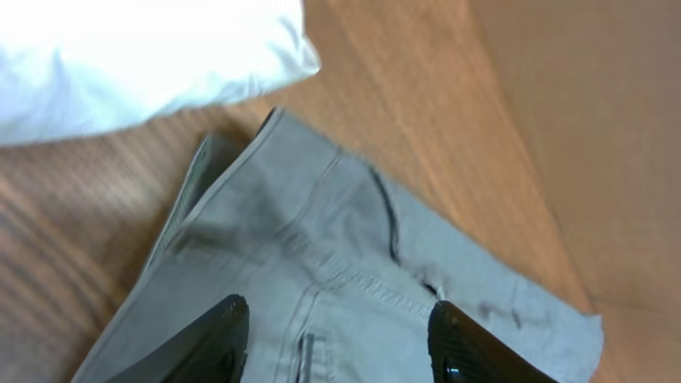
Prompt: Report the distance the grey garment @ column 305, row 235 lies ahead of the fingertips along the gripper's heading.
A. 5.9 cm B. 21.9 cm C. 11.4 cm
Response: C. 11.4 cm

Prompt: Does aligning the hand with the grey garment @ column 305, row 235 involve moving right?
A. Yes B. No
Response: B. No

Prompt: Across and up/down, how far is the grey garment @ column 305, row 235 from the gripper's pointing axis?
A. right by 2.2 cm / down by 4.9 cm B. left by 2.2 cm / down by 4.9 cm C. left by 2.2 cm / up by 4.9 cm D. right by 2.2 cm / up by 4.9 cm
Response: B. left by 2.2 cm / down by 4.9 cm

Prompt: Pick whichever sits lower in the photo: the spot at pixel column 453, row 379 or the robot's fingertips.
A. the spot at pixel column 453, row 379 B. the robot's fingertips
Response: A. the spot at pixel column 453, row 379

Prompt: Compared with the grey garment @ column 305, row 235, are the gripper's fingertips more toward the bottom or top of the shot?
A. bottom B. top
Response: A. bottom

